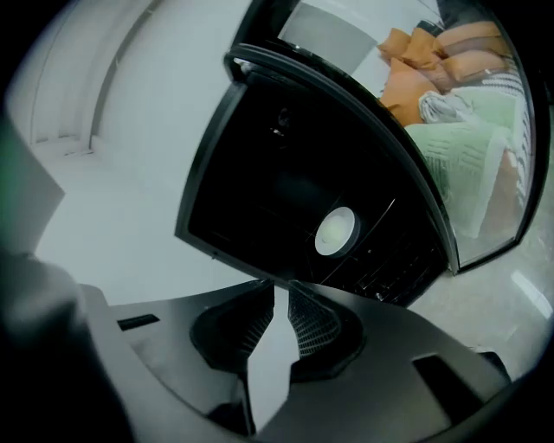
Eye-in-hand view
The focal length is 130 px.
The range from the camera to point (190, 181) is 19.1 cm.
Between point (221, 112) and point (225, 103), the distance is 1.6 cm.
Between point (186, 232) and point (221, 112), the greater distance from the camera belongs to point (186, 232).
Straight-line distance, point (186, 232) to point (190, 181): 10.3 cm.
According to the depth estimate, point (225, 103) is 14.5 cm from the camera.
